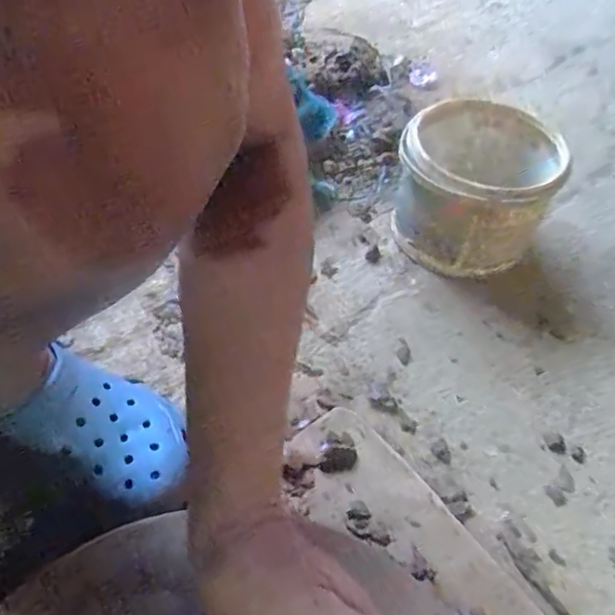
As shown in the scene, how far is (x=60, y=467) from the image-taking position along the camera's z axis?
48.6cm

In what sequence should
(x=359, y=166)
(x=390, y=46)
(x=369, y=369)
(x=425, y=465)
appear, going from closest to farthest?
(x=425, y=465) < (x=369, y=369) < (x=359, y=166) < (x=390, y=46)

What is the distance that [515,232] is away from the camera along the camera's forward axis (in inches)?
26.26

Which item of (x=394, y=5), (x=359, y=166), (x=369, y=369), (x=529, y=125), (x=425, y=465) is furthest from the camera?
(x=394, y=5)

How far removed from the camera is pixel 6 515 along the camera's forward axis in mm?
491

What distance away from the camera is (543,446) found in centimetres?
59.7

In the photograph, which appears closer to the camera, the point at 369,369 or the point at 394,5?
the point at 369,369

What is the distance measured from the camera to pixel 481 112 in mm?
738

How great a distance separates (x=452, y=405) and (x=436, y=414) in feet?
0.068

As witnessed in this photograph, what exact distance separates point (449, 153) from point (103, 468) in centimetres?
58.1

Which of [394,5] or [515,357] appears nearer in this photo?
[515,357]

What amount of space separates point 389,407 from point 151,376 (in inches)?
9.95

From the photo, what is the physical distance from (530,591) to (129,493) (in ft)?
1.150

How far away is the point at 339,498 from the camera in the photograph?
20.88 inches

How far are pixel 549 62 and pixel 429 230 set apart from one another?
24.14 inches

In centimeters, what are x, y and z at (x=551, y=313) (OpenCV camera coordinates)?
(29.0, 0.8, 71.0)

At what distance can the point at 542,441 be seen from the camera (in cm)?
60.2

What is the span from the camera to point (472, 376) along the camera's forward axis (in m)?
0.642

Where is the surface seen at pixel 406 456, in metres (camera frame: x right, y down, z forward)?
(0.095, 0.145, 0.568)

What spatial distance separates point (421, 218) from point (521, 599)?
1.298 feet

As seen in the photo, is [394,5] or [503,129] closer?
[503,129]

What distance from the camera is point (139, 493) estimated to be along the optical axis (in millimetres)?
477

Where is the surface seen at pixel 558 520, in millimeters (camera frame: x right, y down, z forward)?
(231, 197, 549)
